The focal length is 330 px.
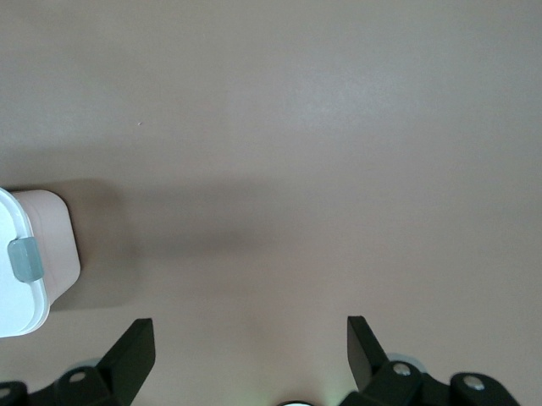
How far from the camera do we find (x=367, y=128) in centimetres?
56.8

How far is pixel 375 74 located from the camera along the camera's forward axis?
21.58 inches

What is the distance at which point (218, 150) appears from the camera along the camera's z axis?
0.584 m

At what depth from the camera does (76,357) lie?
68.5 cm

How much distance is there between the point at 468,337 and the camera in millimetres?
648

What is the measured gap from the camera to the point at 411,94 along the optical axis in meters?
0.553

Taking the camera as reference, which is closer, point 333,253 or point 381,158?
point 381,158

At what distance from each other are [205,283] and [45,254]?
0.892 feet

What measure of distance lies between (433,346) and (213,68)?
2.216 ft

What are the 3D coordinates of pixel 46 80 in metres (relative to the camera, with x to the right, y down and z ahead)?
(-0.396, -0.216, 0.567)

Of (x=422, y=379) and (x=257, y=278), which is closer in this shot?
(x=422, y=379)

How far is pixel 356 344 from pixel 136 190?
0.555m

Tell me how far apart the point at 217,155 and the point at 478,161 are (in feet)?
1.519

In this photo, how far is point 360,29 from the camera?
53.4cm

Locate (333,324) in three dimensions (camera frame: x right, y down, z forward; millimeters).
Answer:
(120, 239, 651)

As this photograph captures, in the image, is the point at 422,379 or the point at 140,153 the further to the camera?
the point at 140,153

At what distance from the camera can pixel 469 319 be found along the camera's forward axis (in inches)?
25.17

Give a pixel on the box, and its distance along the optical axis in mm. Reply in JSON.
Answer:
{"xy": [38, 255], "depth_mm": 489}
